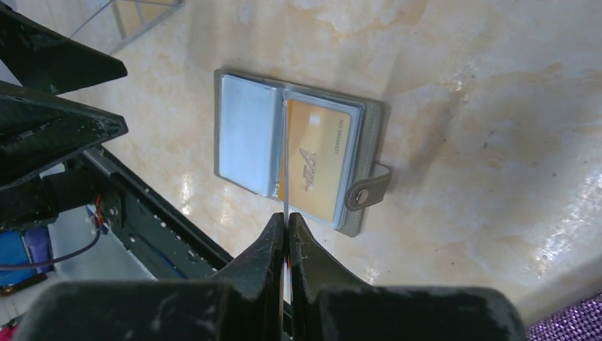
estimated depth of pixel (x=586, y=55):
14.8 cm
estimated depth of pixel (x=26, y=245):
85.7 cm
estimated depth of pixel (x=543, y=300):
18.5 cm
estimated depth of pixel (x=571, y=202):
16.5 cm
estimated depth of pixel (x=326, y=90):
23.3 cm
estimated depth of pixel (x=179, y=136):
35.8 cm
